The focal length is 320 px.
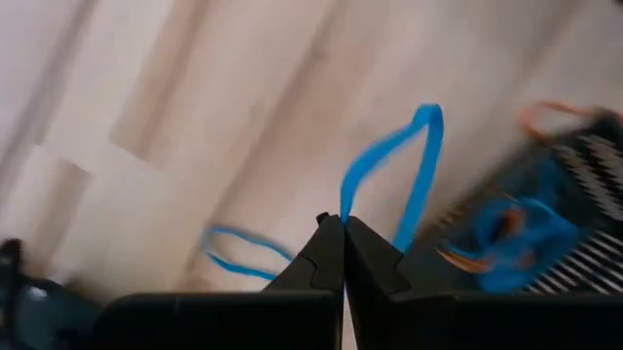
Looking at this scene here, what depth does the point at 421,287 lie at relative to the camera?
6.0 centimetres

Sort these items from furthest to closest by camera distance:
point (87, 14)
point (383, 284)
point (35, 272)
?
point (35, 272)
point (87, 14)
point (383, 284)

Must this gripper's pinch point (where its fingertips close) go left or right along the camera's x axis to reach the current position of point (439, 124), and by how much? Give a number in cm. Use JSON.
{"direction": "right", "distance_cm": 7.5}

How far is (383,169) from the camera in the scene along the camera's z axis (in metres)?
0.221

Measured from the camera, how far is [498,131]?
214 mm

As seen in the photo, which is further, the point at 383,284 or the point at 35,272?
the point at 35,272

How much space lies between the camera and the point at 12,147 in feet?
0.731

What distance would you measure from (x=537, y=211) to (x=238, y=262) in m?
0.220

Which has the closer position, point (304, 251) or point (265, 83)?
point (304, 251)

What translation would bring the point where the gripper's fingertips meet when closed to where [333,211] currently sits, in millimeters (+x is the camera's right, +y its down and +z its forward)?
(4, 5, 117)

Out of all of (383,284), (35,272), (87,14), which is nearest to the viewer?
(383,284)

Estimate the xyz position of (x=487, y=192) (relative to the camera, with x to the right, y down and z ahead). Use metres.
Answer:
(0.122, 0.010, 0.221)

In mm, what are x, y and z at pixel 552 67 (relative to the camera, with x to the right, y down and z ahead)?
(157, -73, 206)

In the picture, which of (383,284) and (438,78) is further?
(438,78)

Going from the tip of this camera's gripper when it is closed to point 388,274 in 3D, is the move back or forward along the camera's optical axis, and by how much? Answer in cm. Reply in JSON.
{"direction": "back", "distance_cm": 4.4}

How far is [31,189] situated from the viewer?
0.228 m

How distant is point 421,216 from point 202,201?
0.519ft

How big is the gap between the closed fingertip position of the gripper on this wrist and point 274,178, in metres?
0.121

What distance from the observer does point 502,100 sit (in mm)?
210

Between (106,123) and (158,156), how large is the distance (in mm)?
42

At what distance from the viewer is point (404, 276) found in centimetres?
6.5

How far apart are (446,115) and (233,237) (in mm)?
174

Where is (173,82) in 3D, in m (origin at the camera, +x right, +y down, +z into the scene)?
(-0.095, -0.065, 0.213)

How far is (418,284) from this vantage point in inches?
2.43

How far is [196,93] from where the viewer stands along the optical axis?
0.214 metres

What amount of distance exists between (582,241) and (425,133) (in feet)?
0.456

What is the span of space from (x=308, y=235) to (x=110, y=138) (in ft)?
0.513
